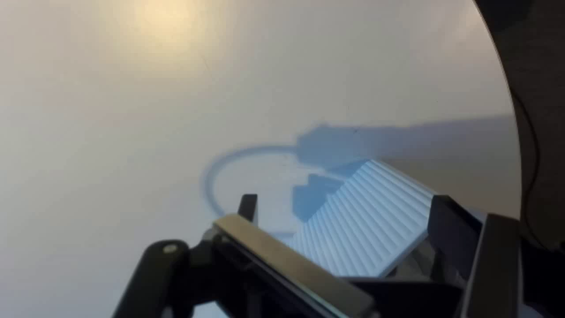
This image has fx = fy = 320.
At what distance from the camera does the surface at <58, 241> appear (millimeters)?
343 mm

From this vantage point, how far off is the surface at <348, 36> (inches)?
12 in

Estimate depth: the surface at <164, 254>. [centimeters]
10 cm

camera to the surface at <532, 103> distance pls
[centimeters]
125 cm

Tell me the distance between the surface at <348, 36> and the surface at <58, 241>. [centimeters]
36 cm

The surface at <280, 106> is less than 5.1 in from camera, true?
no

